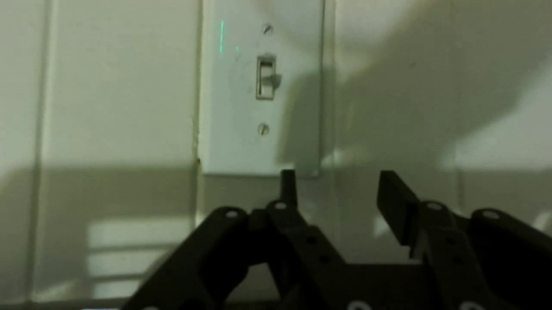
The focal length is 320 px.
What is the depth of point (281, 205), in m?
0.125
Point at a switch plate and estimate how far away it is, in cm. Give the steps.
Pixel: (253, 28)
Edges: (201, 85), (320, 88)
Size in pixels = sqrt((320 - 201)**2 + (88 - 85)**2) = 119 px
True size ~ 7.2 cm
Depth = focal length * true size / size in pixels = 320 * 7.2 / 119 = 19.4 cm
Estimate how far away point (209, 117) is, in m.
0.185
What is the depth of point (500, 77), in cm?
22.2
